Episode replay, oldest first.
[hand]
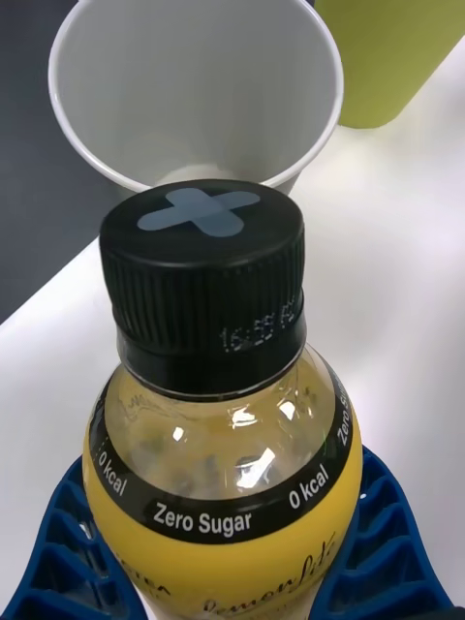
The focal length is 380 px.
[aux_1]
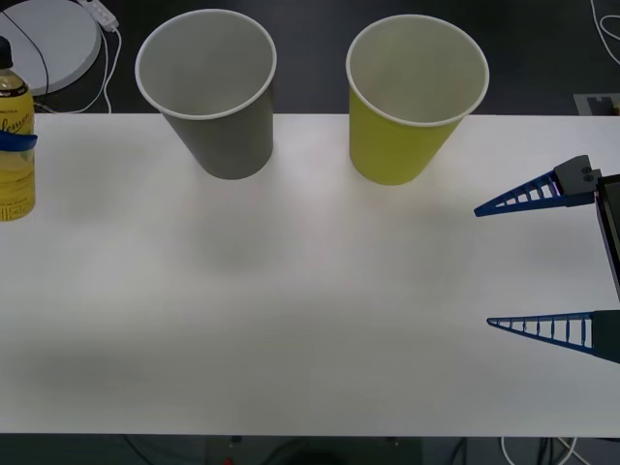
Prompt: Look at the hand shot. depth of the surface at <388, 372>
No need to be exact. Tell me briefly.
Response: 454 mm from the camera.

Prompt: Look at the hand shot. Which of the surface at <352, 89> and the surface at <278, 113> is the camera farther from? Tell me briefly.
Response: I think the surface at <352, 89>.

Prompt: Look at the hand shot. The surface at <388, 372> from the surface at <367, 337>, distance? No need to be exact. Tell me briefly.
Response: Around 48 mm.

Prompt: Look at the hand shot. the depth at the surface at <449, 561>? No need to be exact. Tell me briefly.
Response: About 408 mm.

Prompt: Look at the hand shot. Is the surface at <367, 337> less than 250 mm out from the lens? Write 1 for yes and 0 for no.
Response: 0

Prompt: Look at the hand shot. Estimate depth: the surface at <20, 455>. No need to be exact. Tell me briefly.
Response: Roughly 408 mm.

